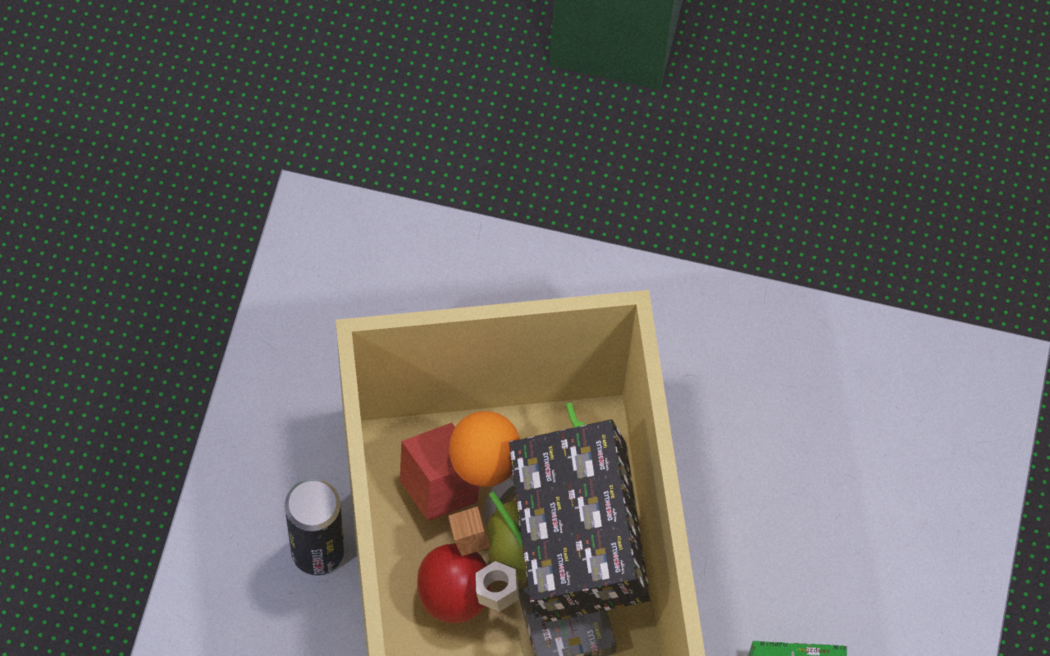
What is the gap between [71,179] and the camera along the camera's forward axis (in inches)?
145.64

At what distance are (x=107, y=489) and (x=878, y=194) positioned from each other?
1100 mm

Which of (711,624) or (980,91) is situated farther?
(980,91)

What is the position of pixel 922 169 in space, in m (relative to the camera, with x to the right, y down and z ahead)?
(0.539, -0.215, 3.744)

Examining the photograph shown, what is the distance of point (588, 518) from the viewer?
2.572 metres

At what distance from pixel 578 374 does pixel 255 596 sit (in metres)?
0.390

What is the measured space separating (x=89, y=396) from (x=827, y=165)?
103.5 cm

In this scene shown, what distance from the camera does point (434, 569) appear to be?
2.668m

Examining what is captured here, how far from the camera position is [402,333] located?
8.623 ft

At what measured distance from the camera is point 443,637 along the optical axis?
106.85 inches

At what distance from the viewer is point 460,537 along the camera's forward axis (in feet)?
8.683

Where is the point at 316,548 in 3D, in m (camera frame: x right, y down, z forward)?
(-0.201, 0.212, 2.665)

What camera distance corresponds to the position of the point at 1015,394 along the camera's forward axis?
9.335 feet

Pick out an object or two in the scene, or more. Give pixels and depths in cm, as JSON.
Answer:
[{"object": "can", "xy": [315, 526], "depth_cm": 262.1}, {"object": "block", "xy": [469, 531], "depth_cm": 264.8}]

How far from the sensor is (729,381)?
2.842 meters

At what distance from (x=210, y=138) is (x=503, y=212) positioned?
41.0 cm

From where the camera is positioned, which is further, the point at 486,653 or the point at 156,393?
the point at 156,393

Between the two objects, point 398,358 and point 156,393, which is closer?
point 398,358
